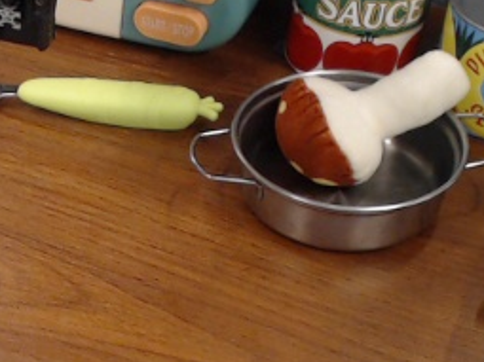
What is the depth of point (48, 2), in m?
0.450
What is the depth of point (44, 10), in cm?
45.3
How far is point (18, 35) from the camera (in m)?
0.485
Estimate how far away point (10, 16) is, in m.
0.446
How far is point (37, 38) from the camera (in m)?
0.485
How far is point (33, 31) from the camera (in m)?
0.481
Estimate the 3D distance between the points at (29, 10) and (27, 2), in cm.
0.5
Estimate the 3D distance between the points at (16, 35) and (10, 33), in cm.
0.3
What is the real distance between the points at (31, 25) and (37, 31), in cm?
0.4
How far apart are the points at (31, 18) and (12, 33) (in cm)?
2.8
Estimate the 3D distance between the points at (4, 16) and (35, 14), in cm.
1.5
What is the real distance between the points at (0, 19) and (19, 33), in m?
0.036
